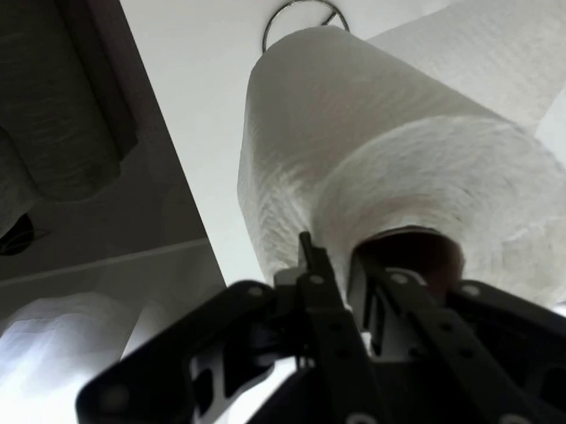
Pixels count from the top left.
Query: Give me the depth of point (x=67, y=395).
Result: Depth: 94.3 centimeters.
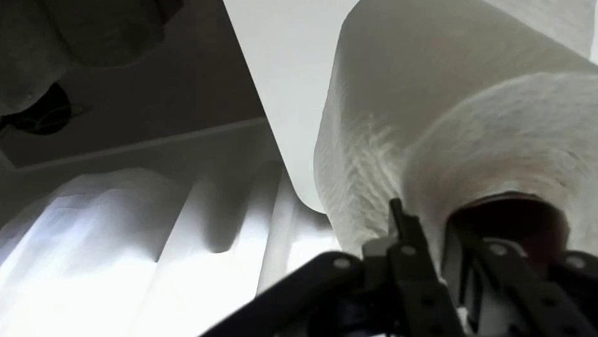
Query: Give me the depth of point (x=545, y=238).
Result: Depth: 14.0 centimeters.
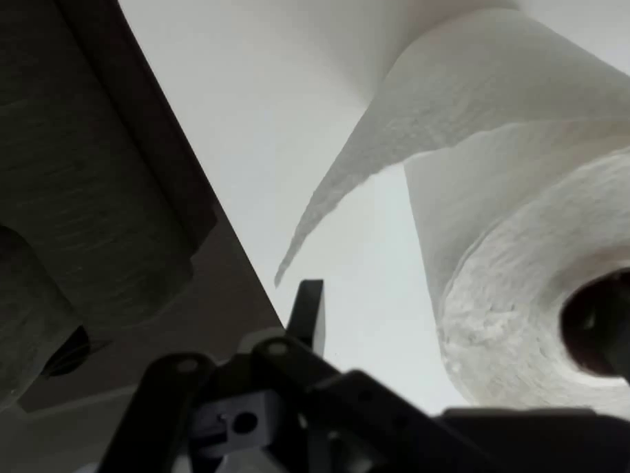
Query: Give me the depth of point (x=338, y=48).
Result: Depth: 39.5 centimeters.
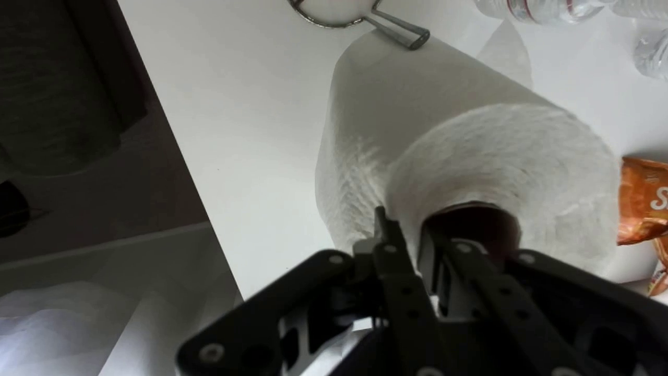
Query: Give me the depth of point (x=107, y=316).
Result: Depth: 86.9 centimeters.
